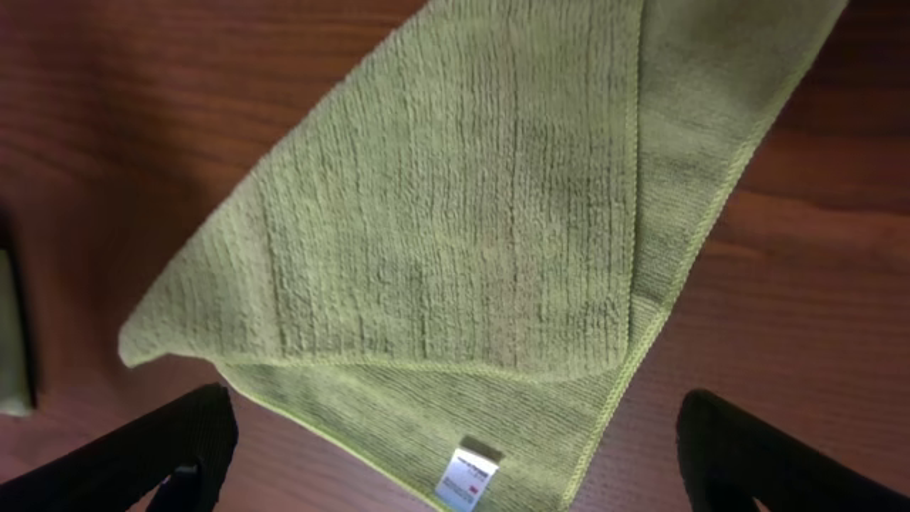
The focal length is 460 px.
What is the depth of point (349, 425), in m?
0.25
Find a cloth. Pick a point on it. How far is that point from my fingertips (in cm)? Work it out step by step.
Where the fingertips would meet: pixel (449, 423), depth ≈ 9.5 cm
Cloth: pixel (421, 286), depth ≈ 22.5 cm
Ahead = object depth − fingertip depth = 22.5 − 9.5 = 13.0 cm
Right of the fingertips ≈ -1.4 cm
Down from the fingertips ≈ -1.9 cm
Total distance = √(ahead² + right² + down²) = √(13.0² + (-1.4)² + (-1.9)²) = 13.2 cm
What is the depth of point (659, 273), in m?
0.19
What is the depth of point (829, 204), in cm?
16.6
